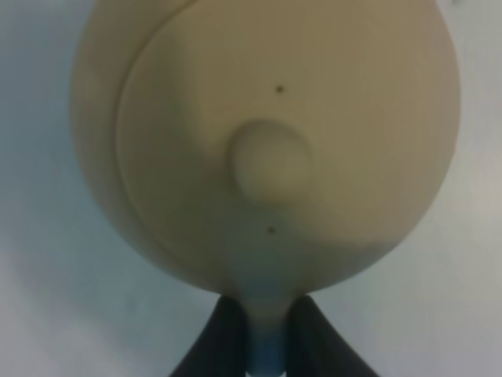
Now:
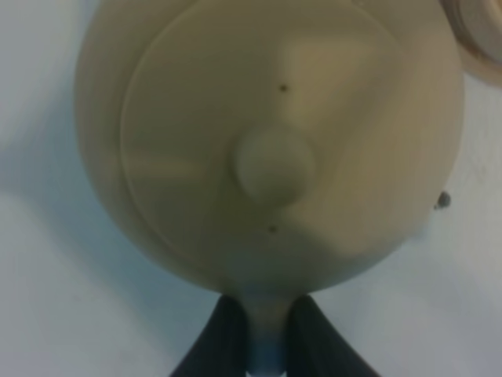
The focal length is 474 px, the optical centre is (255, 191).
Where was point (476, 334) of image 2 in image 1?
[450, 155]
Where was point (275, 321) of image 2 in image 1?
moved
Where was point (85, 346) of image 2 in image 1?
[0, 139]
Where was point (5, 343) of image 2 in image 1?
out of view
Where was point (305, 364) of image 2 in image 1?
on the gripper
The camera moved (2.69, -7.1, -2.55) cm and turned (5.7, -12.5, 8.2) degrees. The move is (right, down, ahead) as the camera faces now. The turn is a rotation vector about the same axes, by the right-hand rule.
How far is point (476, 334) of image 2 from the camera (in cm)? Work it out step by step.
Same point in image 1: (450, 155)
Lens distortion: small
With the camera's turn undone = (450, 155) rotated by (-5.7, 12.5, -8.2) degrees = (578, 162)
Shift in y = 162 − 334 = -172 px
Pixels from centre = 162 − 191 = -29 px
Depth = (focal length × move down − pixels from centre × move ahead) ÷ shift = (474 × (-7.1) − (-29) × (-2.55)) ÷ (-172) = (-3365.4 − 73.95) ÷ (-172) = -3439.35 ÷ (-172) = 20.0 cm
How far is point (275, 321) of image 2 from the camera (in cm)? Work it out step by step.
Same point in image 1: it moved, so can't triangulate
Depth by eye ≈ 10.9 cm
